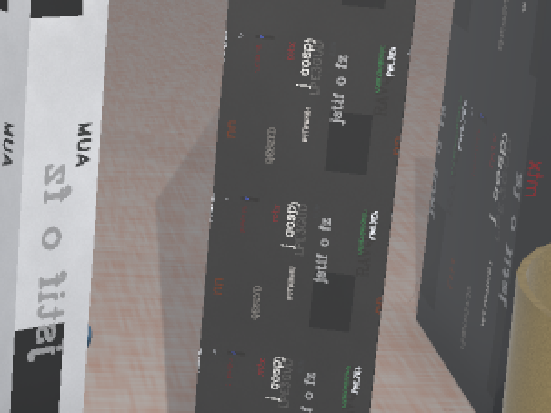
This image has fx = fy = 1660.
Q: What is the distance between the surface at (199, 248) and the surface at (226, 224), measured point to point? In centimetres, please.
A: Approximately 45.4 cm.
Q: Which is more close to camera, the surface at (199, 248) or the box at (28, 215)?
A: The box at (28, 215).
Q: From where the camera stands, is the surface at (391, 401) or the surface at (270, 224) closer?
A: The surface at (270, 224).
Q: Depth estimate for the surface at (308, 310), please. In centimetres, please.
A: Approximately 53.3 cm.
